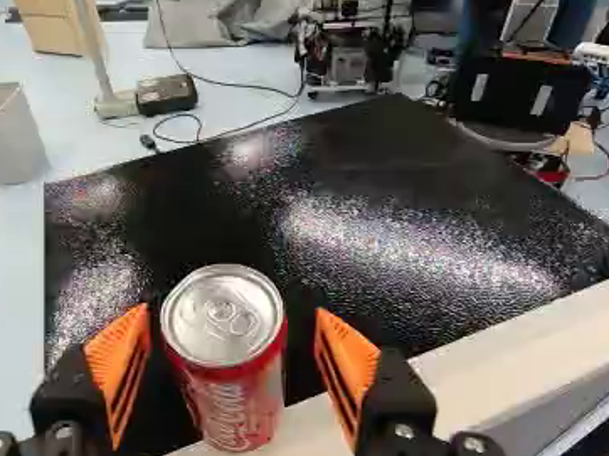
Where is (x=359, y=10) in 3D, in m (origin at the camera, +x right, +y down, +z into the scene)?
(0.260, -1.083, 2.154)

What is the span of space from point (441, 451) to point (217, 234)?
0.898 feet

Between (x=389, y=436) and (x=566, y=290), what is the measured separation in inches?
10.20

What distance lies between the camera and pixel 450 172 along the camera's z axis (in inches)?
17.28

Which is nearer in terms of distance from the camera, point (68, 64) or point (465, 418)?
point (465, 418)

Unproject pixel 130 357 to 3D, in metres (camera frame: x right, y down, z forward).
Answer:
(-0.066, 0.050, 0.143)

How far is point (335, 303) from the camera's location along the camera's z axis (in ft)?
1.011

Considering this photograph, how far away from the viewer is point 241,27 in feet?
10.085

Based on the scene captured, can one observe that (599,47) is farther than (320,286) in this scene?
Yes

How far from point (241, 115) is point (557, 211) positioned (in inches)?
83.71

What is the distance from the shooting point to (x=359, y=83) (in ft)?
8.004

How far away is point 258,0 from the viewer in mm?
3585

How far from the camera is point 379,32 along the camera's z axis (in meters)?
2.251

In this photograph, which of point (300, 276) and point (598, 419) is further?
point (598, 419)

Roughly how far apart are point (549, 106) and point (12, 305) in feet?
5.797

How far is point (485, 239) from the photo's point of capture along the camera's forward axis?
365 mm

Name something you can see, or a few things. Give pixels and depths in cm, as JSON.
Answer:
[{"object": "red can", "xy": [227, 367], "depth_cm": 16.5}]

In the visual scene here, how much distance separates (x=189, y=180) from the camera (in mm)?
424
